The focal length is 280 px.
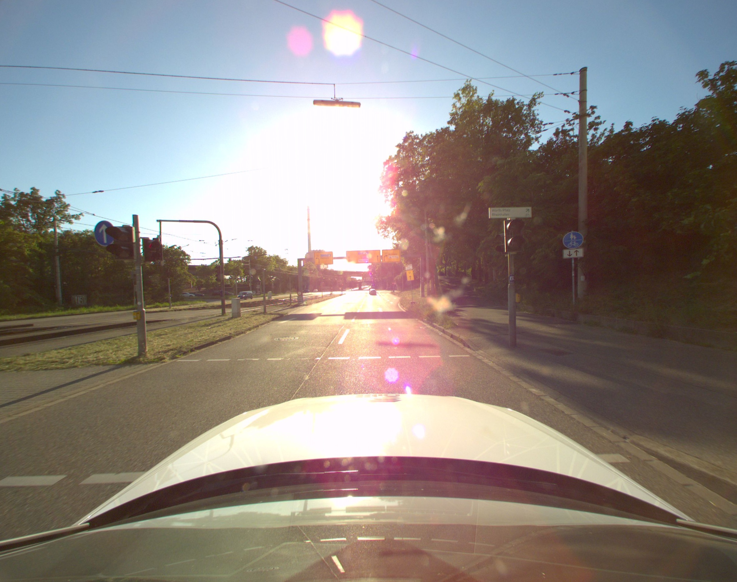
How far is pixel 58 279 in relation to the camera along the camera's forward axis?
33617mm

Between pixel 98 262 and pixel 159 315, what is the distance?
3234 centimetres

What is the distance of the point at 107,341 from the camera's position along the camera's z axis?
9.02 metres

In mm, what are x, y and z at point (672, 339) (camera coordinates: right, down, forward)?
(6591, 1095, 6082)

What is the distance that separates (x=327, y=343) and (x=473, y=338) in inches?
164

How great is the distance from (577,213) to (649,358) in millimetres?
8731

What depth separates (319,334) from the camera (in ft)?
32.0

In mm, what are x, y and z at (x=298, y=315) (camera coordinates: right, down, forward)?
(-5110, 1756, 18788)

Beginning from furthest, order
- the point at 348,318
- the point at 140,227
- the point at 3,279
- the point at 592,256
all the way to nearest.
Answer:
the point at 3,279 > the point at 348,318 > the point at 592,256 > the point at 140,227

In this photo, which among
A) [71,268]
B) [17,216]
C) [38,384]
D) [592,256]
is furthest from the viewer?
[71,268]

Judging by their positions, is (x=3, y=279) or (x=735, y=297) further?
(x=3, y=279)

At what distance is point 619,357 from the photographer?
16.6 feet

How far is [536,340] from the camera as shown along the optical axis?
694 cm

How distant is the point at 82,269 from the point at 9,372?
154ft

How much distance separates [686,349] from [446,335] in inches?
204

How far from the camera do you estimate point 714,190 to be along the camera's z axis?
24.4 ft

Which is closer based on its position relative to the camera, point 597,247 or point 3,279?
point 597,247

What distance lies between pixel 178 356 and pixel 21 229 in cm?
4580

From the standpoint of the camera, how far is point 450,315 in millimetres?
13634

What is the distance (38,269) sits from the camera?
33.3 metres

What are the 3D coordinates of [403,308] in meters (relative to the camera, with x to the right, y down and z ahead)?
(2.45, 1.58, 22.83)

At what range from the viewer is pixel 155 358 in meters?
6.38

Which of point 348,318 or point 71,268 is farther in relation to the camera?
point 71,268
